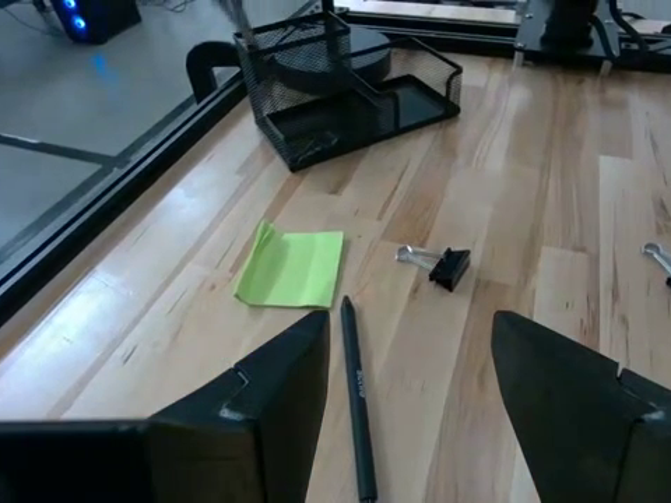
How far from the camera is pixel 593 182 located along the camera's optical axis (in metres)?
0.40

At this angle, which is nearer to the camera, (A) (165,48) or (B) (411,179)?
(B) (411,179)

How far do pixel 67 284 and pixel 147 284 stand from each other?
0.215 ft

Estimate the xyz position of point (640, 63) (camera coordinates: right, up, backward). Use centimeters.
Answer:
(38.3, 23.6, -53.0)

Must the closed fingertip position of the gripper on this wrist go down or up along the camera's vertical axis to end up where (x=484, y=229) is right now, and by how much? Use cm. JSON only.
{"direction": "up", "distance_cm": 3.8}

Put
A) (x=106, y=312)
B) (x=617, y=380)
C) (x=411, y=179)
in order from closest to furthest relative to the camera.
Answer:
(x=617, y=380), (x=106, y=312), (x=411, y=179)

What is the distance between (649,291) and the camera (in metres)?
0.31

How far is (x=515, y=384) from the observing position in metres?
0.09

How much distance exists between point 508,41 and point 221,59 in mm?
379

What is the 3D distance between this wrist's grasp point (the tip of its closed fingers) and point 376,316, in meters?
0.22

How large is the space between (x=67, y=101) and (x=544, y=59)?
2785 millimetres

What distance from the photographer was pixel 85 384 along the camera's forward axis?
311mm

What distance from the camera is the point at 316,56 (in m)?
0.47

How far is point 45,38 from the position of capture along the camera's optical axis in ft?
11.11

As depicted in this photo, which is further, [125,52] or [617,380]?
[125,52]

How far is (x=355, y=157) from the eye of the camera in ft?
1.52

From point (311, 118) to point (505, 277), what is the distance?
26.6cm

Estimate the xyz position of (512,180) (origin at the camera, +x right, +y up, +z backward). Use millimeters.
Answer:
(166, 66, -411)

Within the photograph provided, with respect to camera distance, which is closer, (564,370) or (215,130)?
(564,370)

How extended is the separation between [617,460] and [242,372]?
5.7 centimetres

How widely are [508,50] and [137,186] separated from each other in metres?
0.49

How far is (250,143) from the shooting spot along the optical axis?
0.50 meters

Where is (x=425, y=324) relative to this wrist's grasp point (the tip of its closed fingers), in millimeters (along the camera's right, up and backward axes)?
(43, -31, -205)

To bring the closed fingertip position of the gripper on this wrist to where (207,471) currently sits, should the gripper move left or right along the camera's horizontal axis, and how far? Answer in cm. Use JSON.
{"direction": "left", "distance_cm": 3.3}

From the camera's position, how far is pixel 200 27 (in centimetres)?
329.9

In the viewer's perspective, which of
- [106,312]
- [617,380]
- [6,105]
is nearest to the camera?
[617,380]

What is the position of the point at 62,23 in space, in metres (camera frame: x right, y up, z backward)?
(-1.876, 1.579, -3.304)
